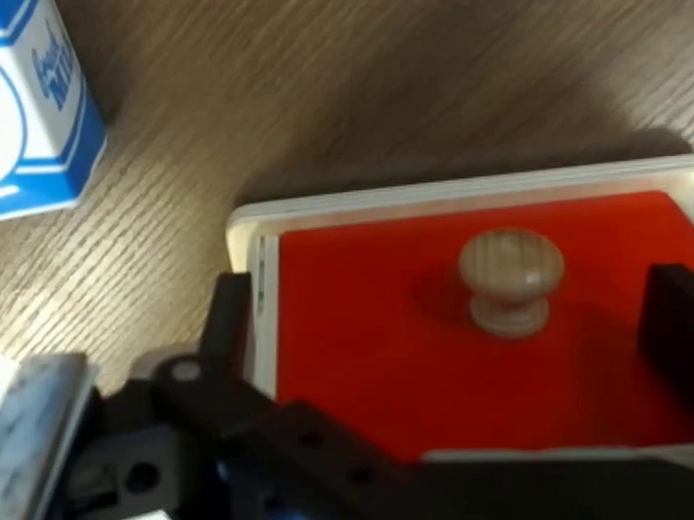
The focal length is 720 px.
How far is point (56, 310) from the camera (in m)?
0.252
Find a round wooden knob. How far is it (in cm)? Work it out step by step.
Position in the image: (511, 263)
Opposite edges: (486, 331), (524, 230)
Size in pixels = sqrt((524 - 486)^2 + (331 - 230)^2) = 108 px
Actual size ≈ 2.5 cm
Depth = focal length * actual size / size in pixels = 720 * 2.5 / 108 = 16.7 cm
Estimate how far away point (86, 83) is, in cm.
20.1
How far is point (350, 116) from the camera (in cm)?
21.1
